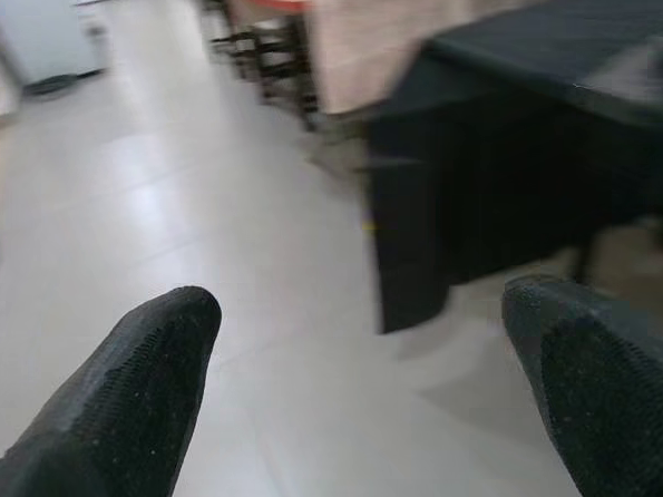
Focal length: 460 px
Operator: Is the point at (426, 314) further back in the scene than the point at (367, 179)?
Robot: Yes
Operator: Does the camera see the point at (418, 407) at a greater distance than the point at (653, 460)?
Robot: Yes
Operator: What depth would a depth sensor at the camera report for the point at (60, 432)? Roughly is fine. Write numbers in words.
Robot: Six centimetres
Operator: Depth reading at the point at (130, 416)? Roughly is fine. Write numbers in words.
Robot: Seven centimetres
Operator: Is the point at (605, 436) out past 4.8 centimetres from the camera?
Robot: Yes
